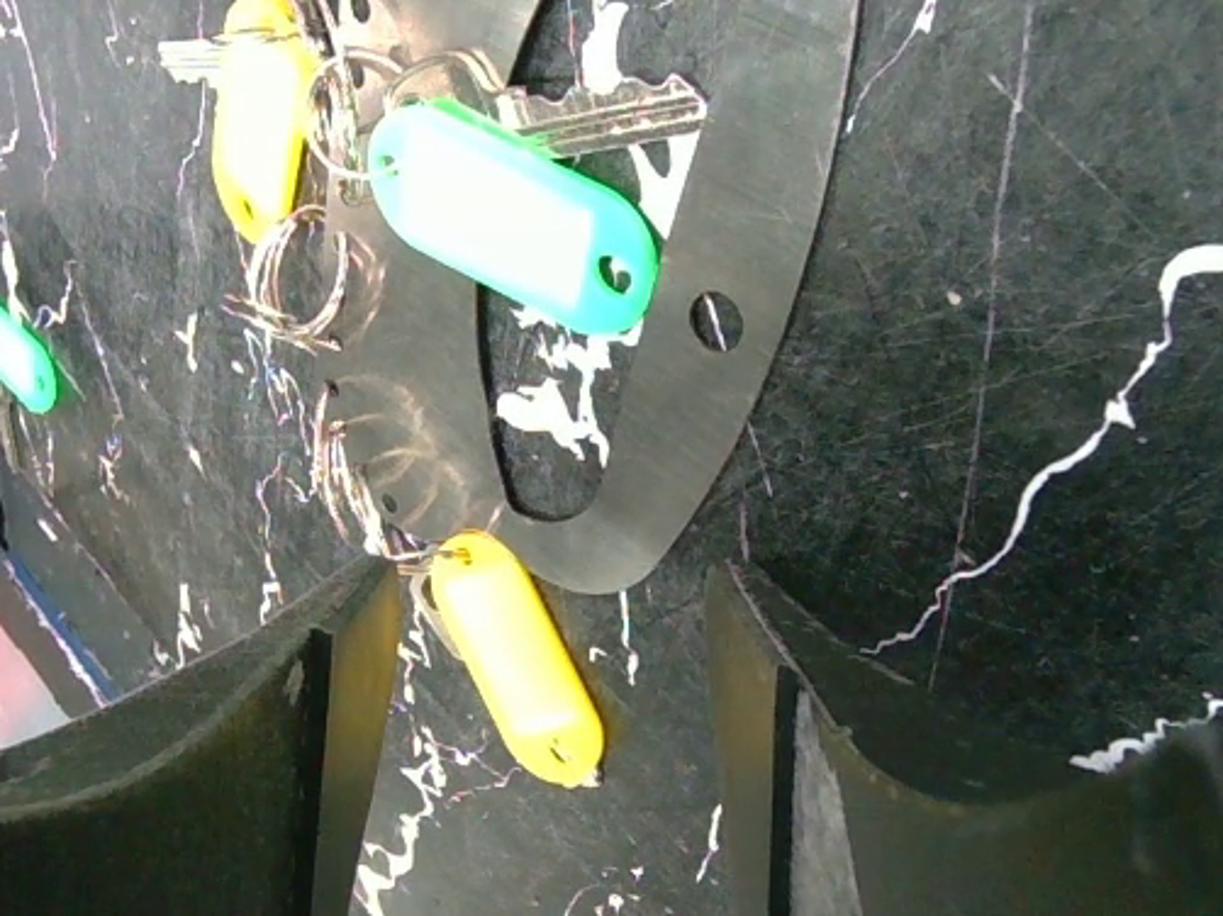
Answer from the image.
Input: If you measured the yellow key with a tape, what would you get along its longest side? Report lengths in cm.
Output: 5.1 centimeters
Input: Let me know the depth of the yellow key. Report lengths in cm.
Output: 18.7 centimeters
